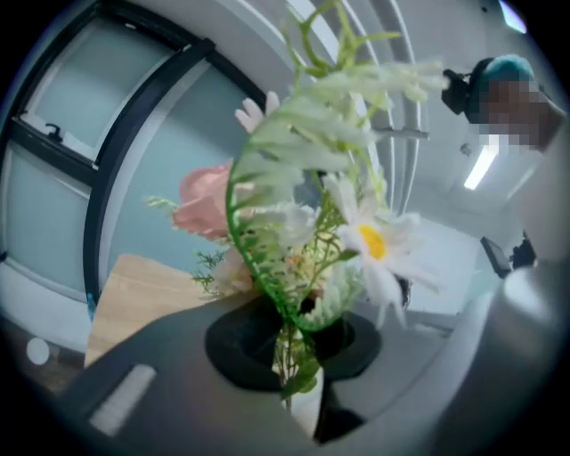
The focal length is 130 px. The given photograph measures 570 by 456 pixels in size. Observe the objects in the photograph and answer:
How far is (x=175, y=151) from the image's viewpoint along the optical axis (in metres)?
0.56

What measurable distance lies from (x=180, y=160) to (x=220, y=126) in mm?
316

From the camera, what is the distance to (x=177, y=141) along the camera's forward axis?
542 mm

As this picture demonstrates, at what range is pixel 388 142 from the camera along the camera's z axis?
0.81 metres

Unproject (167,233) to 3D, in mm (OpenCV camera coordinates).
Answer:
(-725, 51, 656)

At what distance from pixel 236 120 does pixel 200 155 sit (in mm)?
326

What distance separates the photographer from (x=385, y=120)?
668 millimetres

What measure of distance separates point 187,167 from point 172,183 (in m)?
0.12

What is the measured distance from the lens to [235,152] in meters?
0.79

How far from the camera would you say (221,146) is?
2.344 feet

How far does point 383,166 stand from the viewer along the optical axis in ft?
3.57

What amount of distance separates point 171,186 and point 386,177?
1.85 meters

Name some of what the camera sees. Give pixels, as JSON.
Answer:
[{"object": "flowers", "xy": [303, 223]}]

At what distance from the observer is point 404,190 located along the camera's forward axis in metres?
1.22

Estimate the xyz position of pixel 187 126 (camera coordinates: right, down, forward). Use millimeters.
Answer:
(-559, -552, 546)
